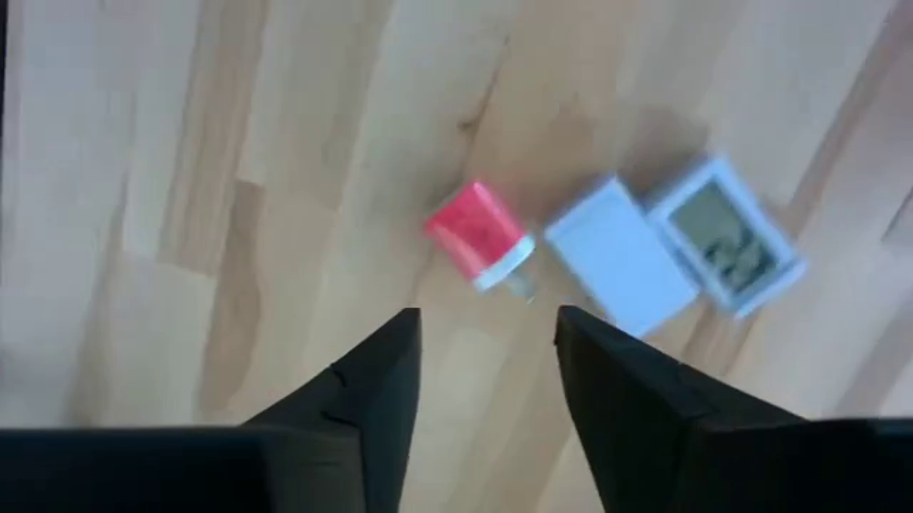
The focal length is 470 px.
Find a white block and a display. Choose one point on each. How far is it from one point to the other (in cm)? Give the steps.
White block: at (621, 268), depth ~ 18.8 cm
Display: at (726, 235), depth ~ 18.5 cm
Difference across the image ~ 4.3 cm
Depth difference = 18.8 - 18.5 = 0.3 cm
Total distance = sqrt(difference across the image**2 + depth difference**2) = sqrt(4.3**2 + 0.3**2) = 4.3 cm
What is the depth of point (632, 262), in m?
0.187
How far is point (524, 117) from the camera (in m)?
0.186
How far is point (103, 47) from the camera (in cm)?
18.4
